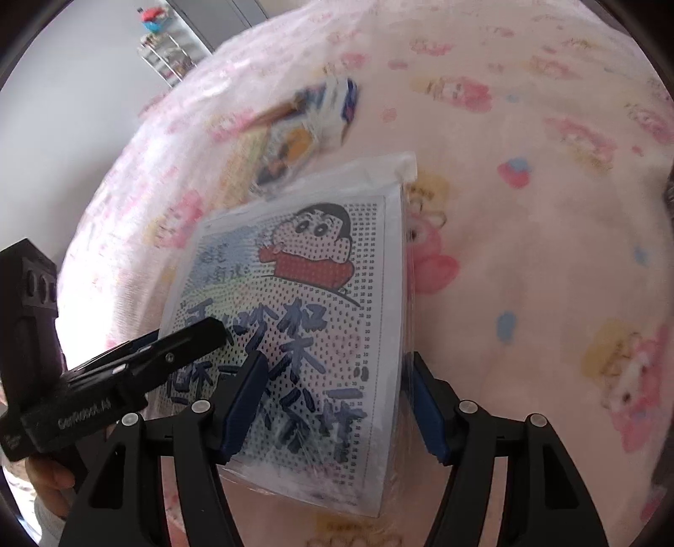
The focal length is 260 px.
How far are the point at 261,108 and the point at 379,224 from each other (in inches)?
12.63

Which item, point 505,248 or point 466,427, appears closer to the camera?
point 466,427

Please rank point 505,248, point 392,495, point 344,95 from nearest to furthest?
point 392,495 < point 505,248 < point 344,95

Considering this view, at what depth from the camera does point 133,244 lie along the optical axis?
0.261 m

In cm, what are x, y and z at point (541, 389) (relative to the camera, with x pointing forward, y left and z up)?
(9.5, -10.9, -5.3)

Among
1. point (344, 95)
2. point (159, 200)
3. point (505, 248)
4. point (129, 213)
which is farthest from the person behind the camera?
point (129, 213)

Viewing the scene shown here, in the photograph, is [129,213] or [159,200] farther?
[129,213]

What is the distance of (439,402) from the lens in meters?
0.075

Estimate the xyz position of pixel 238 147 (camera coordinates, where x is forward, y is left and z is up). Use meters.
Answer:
(0.276, 0.119, 0.177)

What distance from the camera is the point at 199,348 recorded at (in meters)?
0.123

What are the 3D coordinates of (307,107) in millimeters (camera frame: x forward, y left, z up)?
(235, 28, 198)

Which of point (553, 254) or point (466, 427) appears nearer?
point (466, 427)

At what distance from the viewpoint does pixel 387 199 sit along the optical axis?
0.442 feet

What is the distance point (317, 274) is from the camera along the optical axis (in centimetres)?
13.2

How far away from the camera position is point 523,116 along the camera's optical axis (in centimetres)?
15.5

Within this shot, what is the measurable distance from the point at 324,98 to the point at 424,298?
0.815 feet

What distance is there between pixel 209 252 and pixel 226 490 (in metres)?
0.178

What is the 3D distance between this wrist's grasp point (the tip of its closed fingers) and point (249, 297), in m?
0.060

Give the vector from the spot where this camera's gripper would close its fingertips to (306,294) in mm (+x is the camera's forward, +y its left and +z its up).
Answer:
(1, 15, 33)

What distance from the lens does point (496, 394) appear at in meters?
0.105

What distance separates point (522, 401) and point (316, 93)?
0.343m

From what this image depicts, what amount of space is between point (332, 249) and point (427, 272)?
0.055m

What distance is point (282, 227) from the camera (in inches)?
6.20

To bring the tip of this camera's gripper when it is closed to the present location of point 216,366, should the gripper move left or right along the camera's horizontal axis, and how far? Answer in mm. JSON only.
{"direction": "left", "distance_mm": 68}

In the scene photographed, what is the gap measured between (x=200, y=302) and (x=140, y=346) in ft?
0.212

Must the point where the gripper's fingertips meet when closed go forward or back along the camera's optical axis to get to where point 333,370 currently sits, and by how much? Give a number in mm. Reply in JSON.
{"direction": "back", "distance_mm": 19}

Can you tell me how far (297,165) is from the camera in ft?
0.707
